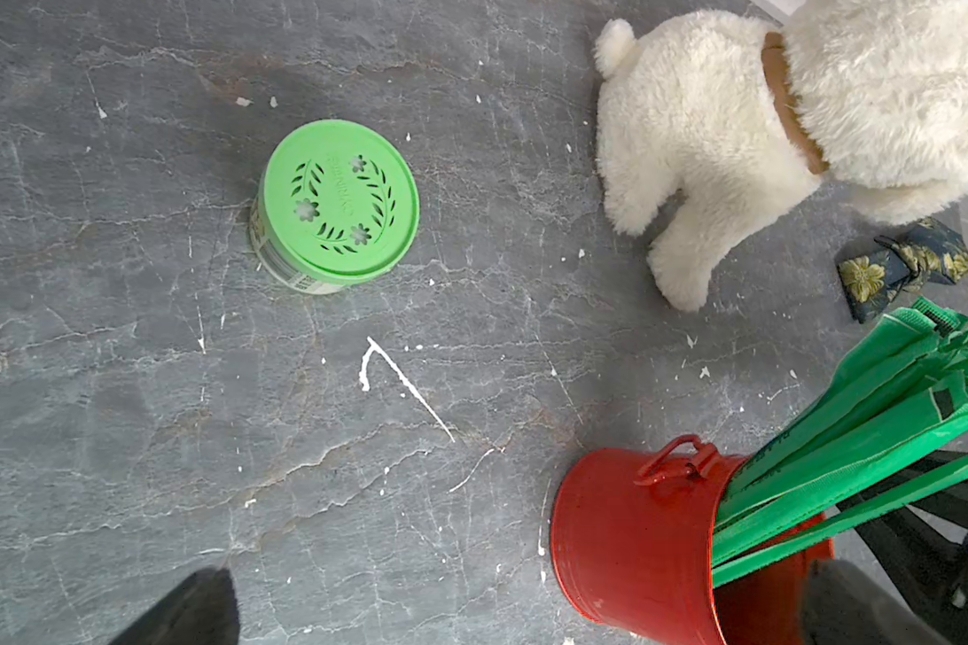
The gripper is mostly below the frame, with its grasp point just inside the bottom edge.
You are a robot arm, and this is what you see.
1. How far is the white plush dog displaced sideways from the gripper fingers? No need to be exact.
0.16 m right.
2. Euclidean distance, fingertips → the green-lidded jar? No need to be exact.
0.19 m.
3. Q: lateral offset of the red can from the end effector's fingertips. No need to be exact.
0.05 m right.
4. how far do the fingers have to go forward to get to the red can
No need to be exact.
0.14 m.
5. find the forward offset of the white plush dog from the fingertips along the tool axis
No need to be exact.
0.26 m.
